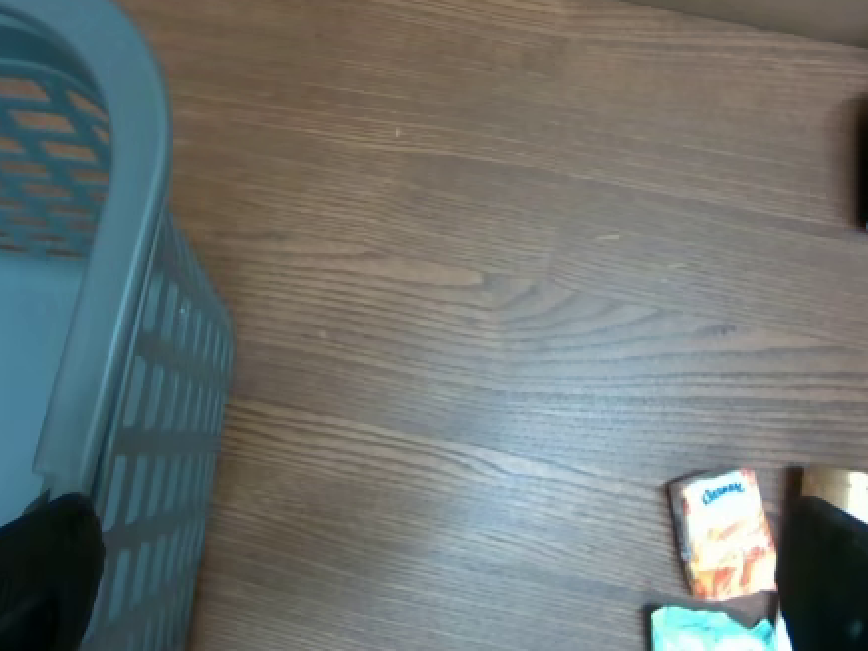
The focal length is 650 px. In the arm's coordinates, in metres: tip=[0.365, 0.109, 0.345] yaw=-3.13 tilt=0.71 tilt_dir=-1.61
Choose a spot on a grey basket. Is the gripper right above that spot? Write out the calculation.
Grey basket: at (90, 341)
Going straight down, the gripper lands at: (406, 485)
Offset right in the image: about -0.086 m
Offset up in the image: about 0.041 m
Image right, in the arm's axes = (cos(yaw), sin(yaw)) = (cos(-3.13), sin(-3.13)) = (-1.000, -0.012)
Image up, in the arm's axes = (-sin(yaw), cos(yaw)) = (0.012, -1.000)
Move = offset right * image right + offset up * image up = -0.086 * (-1.000, -0.012) + 0.041 * (0.012, -1.000) = (0.086, -0.040) m
Goal = tip + move = (0.365, 0.109) + (0.086, -0.040) = (0.451, 0.069) m
Length of the move = sqrt(0.086^2 + (-0.040)^2) = 0.095 m
Lined up (within 0.02 m)? 0.095 >= 0.02, so no
